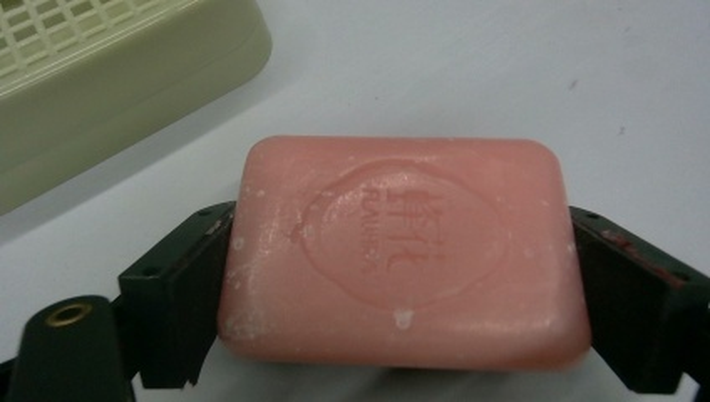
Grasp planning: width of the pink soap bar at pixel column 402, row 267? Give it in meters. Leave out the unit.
0.046
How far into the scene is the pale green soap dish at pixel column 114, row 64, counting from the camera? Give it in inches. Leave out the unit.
3.9
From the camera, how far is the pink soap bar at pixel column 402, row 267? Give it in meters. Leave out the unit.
0.069
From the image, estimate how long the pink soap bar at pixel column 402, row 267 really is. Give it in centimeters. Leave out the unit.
7.0
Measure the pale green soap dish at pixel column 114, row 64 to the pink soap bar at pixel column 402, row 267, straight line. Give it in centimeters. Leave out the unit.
9.6
